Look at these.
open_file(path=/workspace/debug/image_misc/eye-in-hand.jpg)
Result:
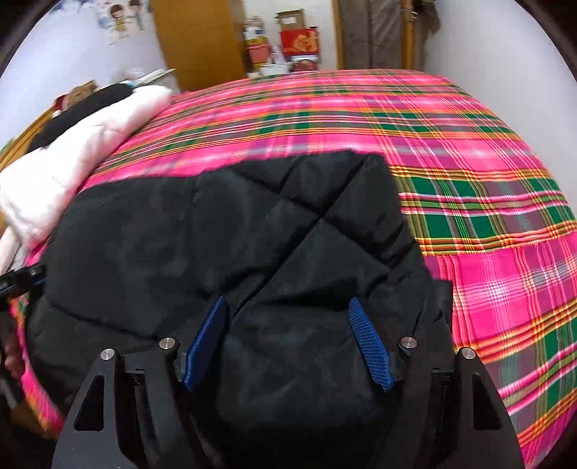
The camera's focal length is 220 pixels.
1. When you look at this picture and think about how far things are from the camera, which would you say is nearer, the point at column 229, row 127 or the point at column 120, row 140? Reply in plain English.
The point at column 229, row 127 is the nearer one.
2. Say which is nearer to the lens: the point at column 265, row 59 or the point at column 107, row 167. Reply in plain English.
Going with the point at column 107, row 167.
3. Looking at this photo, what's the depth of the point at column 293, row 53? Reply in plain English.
It's roughly 65.8 inches from the lens.
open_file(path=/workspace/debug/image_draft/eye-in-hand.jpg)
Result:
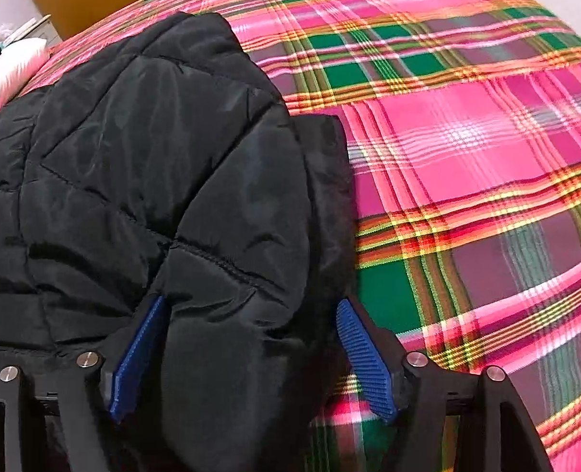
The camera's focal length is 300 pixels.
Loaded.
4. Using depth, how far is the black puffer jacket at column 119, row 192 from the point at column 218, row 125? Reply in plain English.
Estimated: 2.2 inches.
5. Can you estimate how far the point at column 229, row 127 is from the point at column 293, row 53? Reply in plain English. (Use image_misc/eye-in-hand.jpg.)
roughly 80.4 inches
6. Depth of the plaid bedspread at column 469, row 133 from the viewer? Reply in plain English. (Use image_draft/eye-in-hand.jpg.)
Roughly 6.8 inches from the viewpoint.
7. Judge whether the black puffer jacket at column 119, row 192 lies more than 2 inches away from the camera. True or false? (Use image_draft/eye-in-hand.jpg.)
True
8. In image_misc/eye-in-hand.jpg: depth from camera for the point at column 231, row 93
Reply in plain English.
The camera is 28.1 inches from the point at column 231, row 93.
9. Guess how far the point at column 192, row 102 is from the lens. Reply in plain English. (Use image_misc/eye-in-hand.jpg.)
29.9 inches.
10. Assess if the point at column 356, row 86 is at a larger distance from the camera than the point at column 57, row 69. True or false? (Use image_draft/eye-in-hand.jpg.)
False
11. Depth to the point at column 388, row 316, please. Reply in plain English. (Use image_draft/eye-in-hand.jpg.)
Roughly 5.2 inches from the viewpoint.
